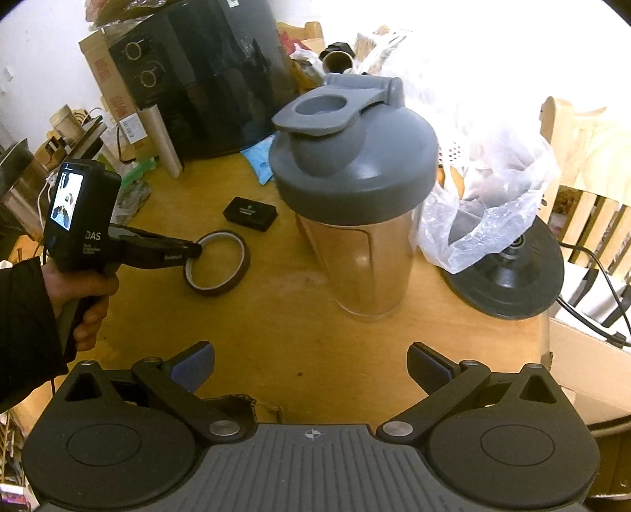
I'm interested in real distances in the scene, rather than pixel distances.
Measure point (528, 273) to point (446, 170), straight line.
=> I get 0.135 metres.
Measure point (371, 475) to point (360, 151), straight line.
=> I get 0.119 metres.
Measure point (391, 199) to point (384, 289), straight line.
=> I get 0.103 metres.
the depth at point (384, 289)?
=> I'd say 0.218 metres.
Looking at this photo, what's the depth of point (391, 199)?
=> 0.128 metres, roughly.
